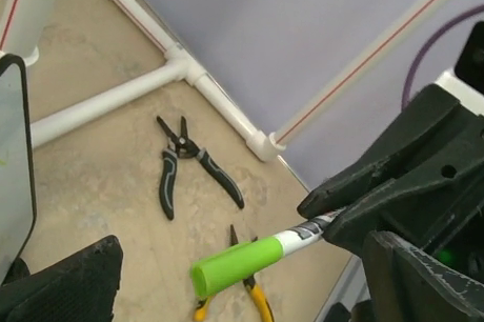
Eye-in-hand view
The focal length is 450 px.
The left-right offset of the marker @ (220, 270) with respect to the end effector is 1.1cm left.
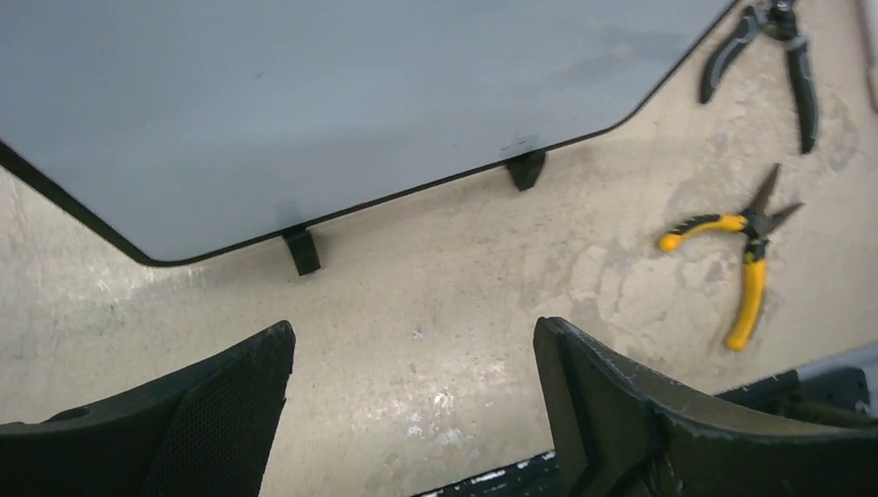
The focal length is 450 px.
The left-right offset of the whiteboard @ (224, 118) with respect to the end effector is 6.3cm left.
